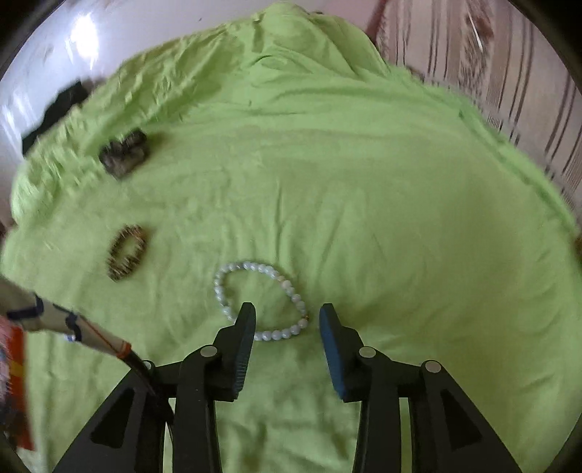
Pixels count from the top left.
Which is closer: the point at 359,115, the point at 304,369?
The point at 304,369 is closest.
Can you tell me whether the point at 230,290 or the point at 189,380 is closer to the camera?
That's the point at 189,380.
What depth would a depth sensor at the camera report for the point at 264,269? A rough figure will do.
Roughly 15 cm from the viewpoint.
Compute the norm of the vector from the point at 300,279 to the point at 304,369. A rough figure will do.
The distance is about 6 cm.
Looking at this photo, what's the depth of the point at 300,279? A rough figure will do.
About 15 cm.
